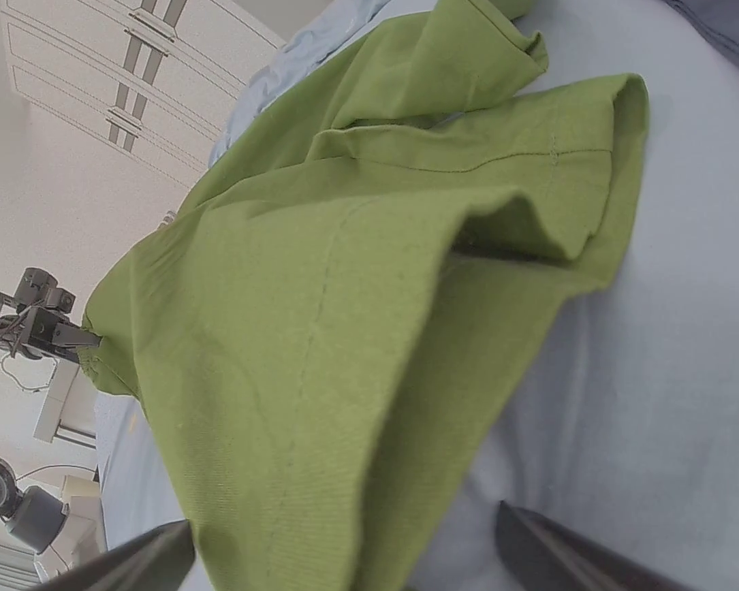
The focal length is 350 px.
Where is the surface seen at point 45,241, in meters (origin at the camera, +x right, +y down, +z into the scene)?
(-2.602, -0.543, 2.194)

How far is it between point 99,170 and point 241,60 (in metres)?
1.631

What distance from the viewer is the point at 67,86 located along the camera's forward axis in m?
1.508

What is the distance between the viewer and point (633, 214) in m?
0.089

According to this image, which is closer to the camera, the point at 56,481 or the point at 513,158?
the point at 513,158

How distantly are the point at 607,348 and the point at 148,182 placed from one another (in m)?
2.863

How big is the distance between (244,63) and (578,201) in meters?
1.657

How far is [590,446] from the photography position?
70mm

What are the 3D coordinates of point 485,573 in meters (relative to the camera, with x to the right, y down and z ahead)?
(0.030, 0.066, 0.068)

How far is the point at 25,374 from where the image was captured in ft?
7.194

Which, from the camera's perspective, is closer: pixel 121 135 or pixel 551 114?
pixel 551 114

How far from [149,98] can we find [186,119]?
23.5cm

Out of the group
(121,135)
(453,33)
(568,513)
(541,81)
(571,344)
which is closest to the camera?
(568,513)

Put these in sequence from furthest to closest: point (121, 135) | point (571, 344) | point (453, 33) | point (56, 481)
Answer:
point (56, 481)
point (121, 135)
point (453, 33)
point (571, 344)

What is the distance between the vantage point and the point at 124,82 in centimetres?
146.9

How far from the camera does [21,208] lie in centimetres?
203.2

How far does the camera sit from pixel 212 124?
1.699 m

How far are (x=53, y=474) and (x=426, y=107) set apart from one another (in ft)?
12.969

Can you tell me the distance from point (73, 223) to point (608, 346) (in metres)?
3.248

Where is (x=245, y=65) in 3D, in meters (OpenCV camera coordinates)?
(-0.499, -0.997, 1.331)

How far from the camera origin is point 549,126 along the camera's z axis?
0.399ft

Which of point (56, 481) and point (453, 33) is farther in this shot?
point (56, 481)

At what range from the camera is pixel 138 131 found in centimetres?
182.8
